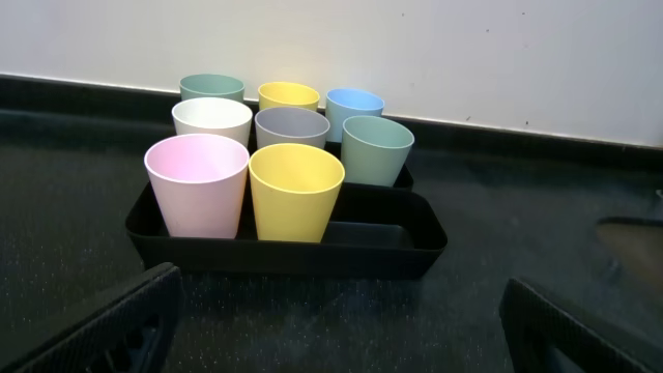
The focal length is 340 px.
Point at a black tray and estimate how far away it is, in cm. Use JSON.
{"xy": [385, 236], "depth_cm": 33.4}
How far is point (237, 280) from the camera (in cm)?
27.1
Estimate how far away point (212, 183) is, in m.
0.236
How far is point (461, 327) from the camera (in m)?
0.262
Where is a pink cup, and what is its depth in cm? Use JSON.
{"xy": [197, 162], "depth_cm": 28.2}
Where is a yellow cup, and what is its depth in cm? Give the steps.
Pixel: (297, 172)
Edge pixels: (293, 241), (297, 144)
Size in the image = √((297 − 293)² + (241 − 144)²) = 97 px
True size ≈ 8.2 cm
Distance from the camera = focal length × true size ÷ size in the image = 340 × 8.2 ÷ 97 = 28.7 cm
